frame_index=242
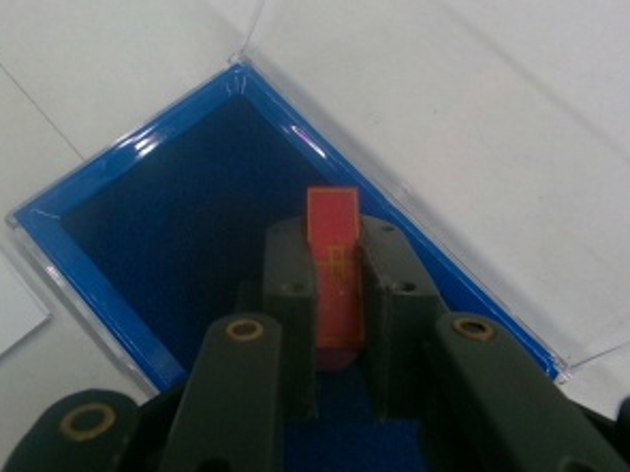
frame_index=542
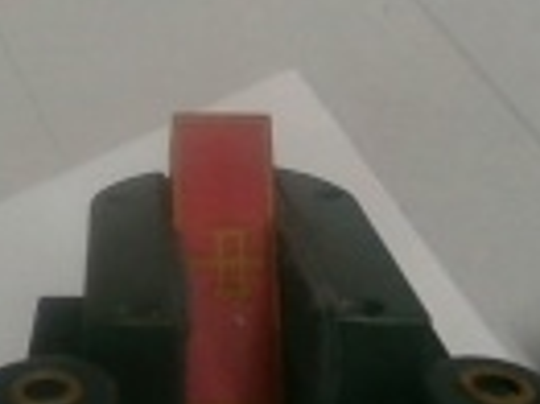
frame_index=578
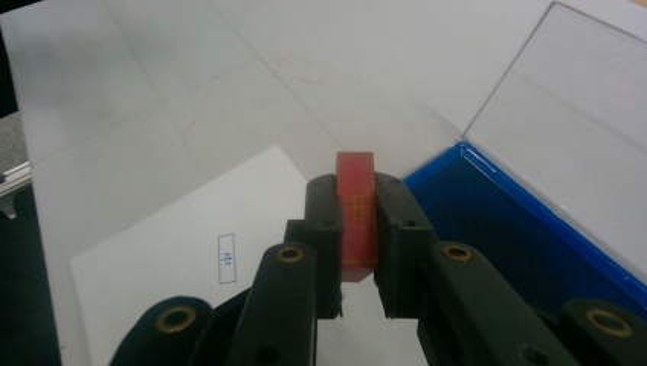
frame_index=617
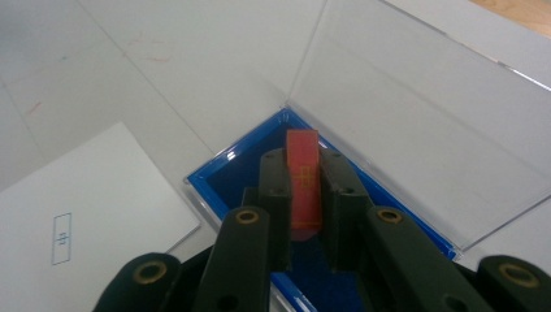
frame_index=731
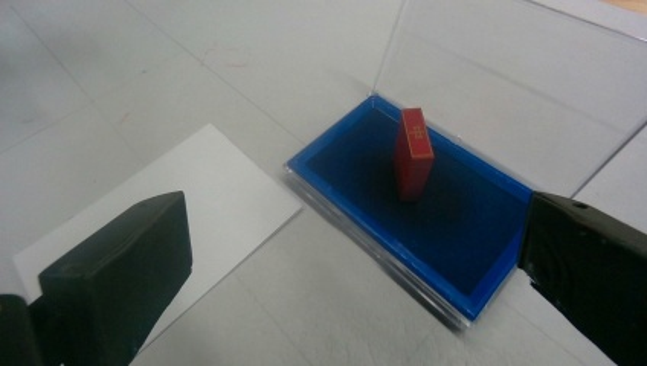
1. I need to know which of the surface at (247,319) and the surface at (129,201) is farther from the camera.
The surface at (129,201)
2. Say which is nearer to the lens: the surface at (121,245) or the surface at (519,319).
The surface at (121,245)
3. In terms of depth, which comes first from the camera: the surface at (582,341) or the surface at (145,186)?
The surface at (582,341)
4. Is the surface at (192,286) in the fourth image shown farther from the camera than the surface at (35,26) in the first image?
No
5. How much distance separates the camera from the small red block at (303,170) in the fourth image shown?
About 96 millimeters
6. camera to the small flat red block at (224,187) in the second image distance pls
About 99 millimeters
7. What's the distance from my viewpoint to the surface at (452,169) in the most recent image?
About 197 millimeters
